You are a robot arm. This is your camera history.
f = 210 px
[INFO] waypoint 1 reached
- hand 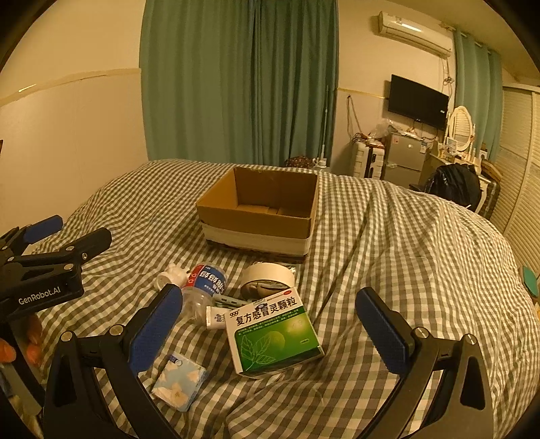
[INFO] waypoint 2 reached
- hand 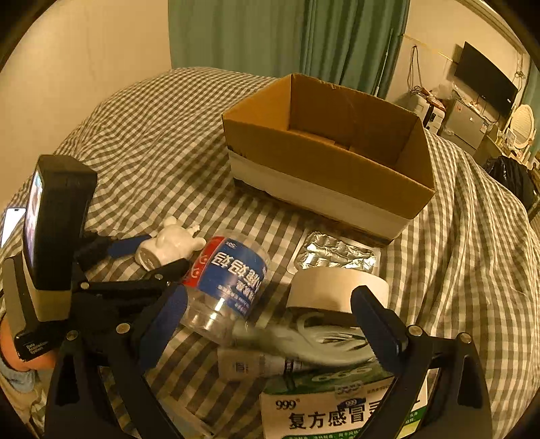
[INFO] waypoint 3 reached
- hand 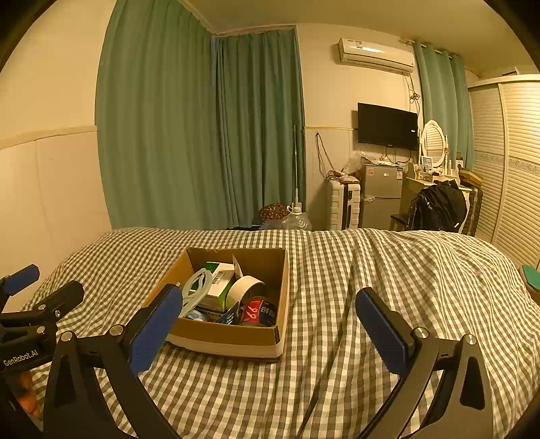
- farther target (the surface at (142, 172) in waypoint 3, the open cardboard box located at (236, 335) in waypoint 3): The surface at (142, 172) in waypoint 3.
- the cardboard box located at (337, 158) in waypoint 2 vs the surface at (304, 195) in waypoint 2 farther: The surface at (304, 195) in waypoint 2.
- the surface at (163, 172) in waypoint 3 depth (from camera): 47 inches.
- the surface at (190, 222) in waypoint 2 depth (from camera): 9 inches.
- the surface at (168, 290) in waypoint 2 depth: 4 inches.
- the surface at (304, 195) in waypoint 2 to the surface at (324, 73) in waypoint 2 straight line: 86 inches.
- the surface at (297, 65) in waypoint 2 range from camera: 63 inches.
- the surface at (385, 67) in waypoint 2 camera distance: 51 inches.
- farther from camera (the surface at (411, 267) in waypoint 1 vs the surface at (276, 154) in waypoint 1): The surface at (276, 154) in waypoint 1.
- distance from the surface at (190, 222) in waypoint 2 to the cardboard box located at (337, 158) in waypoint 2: 7 inches.
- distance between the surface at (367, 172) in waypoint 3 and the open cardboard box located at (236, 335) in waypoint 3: 70 inches.
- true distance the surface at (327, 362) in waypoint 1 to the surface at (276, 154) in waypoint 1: 96 inches.
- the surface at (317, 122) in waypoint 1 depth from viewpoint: 82 inches.
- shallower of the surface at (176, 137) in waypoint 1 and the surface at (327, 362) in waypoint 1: The surface at (327, 362) in waypoint 1.
